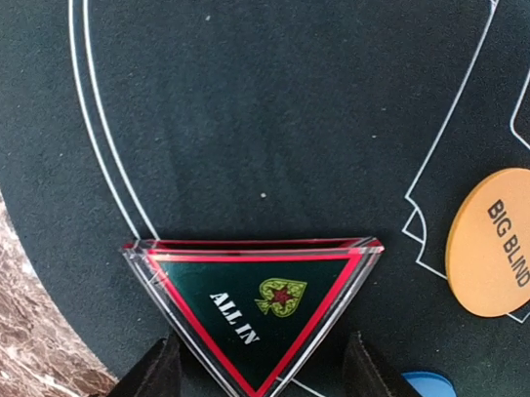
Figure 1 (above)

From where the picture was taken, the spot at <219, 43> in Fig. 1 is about 8.1 cm away.
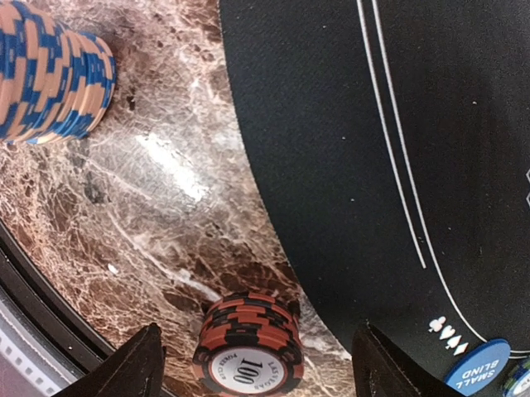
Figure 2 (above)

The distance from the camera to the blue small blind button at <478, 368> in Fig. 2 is 10.7 cm.
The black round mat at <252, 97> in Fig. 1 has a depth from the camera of 8.4 cm.
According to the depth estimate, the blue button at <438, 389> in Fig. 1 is 9.5 cm from the camera.
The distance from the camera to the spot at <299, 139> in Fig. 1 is 8.5 cm.
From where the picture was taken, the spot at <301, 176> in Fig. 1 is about 8.7 cm away.
